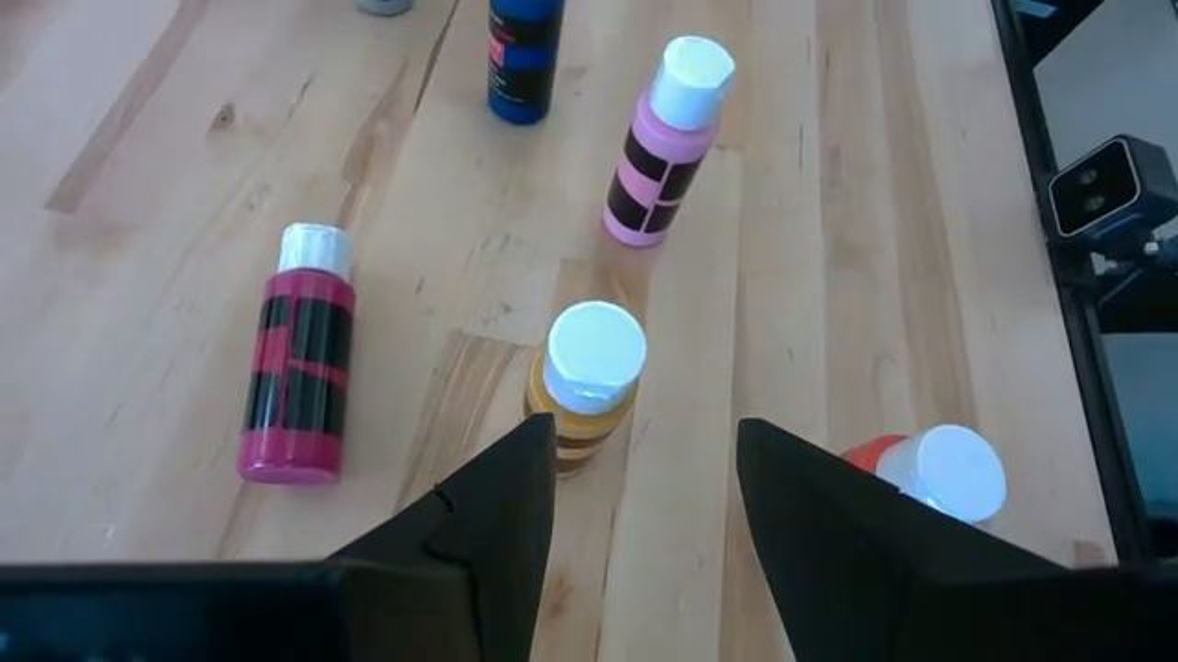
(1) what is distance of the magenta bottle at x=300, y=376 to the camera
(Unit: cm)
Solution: Roughly 20.7 cm.
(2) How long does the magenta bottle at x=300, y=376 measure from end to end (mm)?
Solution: Roughly 101 mm.
